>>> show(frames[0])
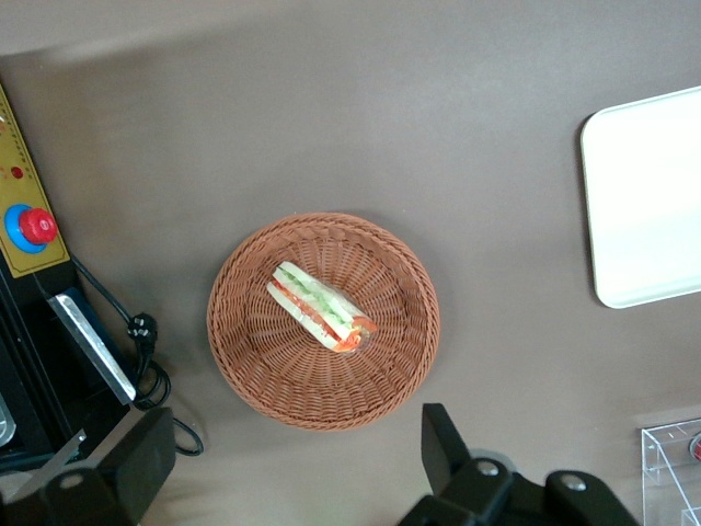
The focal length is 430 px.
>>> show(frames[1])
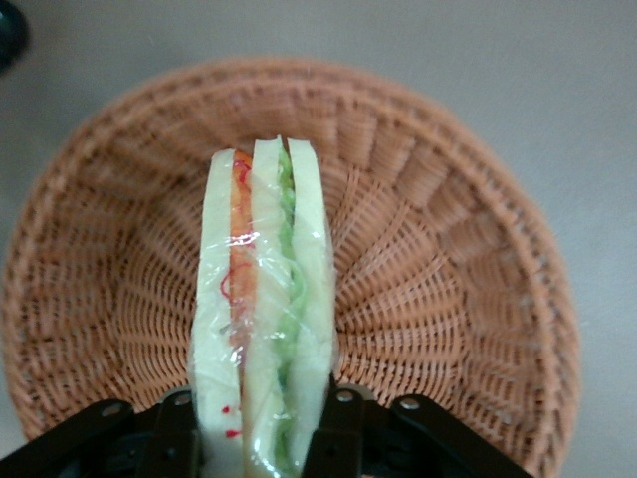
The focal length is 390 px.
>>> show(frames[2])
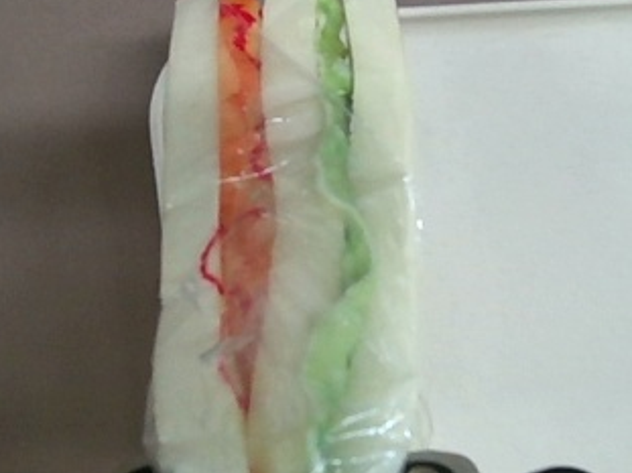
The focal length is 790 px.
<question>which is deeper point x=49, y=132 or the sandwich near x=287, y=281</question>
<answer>Looks like point x=49, y=132.</answer>
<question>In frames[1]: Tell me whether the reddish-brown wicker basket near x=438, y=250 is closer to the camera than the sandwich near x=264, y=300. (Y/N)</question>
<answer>N</answer>
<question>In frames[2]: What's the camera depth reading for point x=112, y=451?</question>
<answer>Close to 295 millimetres.</answer>
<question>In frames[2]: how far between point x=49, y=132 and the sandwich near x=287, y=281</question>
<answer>Somewhere around 163 millimetres.</answer>
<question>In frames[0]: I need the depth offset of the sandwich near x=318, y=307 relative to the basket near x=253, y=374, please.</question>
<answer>Close to -92 millimetres.</answer>
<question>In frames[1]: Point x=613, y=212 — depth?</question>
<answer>It's 207 millimetres away.</answer>
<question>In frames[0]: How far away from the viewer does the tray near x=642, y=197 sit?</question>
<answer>About 548 millimetres from the camera.</answer>
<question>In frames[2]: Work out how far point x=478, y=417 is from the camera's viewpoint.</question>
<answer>I'd say 295 millimetres.</answer>
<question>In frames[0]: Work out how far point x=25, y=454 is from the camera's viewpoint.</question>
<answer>Roughly 472 millimetres.</answer>
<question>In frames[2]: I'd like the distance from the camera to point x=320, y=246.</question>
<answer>It's 133 millimetres away.</answer>
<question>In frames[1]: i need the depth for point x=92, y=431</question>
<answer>Point x=92, y=431 sits about 106 millimetres away.</answer>
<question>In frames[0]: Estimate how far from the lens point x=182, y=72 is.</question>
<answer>Around 514 millimetres.</answer>
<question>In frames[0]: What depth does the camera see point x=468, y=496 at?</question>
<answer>Estimated at 93 millimetres.</answer>
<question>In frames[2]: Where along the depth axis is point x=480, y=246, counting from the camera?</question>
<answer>That's 279 millimetres.</answer>
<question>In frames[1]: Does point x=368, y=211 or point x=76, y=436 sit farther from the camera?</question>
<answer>Point x=368, y=211 is further away.</answer>
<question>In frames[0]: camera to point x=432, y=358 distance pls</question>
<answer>It's roughly 549 millimetres from the lens.</answer>
